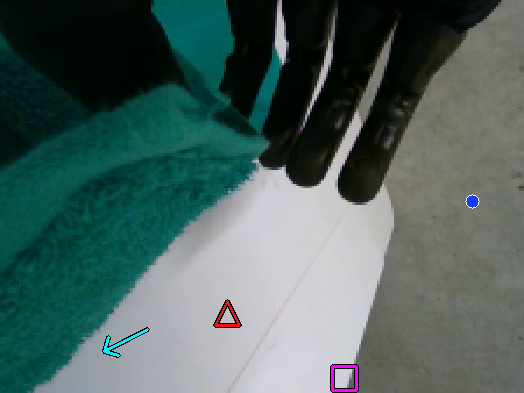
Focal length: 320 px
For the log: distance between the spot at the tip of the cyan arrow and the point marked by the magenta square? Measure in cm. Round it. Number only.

26

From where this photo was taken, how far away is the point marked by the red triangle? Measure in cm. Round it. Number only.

22

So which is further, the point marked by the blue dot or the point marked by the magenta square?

point marked by the blue dot

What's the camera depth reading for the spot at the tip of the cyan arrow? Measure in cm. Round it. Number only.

15

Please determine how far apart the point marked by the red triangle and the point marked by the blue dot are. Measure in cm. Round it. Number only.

55

